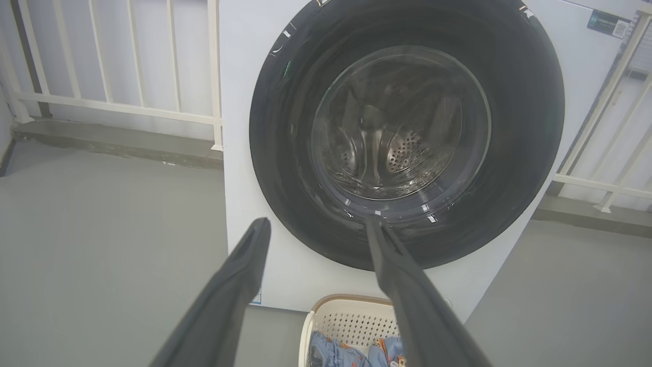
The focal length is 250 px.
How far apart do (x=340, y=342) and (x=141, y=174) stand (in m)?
1.202

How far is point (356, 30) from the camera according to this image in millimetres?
337

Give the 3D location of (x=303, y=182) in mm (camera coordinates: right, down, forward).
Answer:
(-37, -23, 443)

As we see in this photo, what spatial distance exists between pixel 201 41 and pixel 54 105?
1.067m

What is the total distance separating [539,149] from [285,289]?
1.813 feet

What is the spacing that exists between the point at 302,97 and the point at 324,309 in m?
0.413

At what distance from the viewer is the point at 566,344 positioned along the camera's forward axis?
651mm

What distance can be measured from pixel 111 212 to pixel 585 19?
1326 millimetres

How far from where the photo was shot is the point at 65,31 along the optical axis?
114.5 centimetres

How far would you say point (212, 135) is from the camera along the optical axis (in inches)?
56.80

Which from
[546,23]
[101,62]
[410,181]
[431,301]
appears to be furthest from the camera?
[101,62]

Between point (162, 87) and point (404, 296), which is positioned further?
point (162, 87)

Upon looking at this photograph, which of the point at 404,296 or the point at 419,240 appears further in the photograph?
the point at 419,240

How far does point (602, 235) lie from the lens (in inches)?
49.51

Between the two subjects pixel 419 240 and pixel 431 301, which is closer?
pixel 431 301

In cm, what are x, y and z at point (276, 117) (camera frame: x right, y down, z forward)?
(-7.3, -12.1, 38.7)

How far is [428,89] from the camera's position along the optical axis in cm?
41.0

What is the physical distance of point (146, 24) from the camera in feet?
3.683

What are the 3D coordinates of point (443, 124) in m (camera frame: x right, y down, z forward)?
(0.210, -0.126, 0.439)

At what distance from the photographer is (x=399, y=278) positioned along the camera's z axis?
76mm

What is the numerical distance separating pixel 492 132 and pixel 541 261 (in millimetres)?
928

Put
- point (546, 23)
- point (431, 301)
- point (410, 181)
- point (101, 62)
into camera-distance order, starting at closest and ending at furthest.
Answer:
point (431, 301), point (546, 23), point (410, 181), point (101, 62)

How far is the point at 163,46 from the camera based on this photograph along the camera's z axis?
1163mm
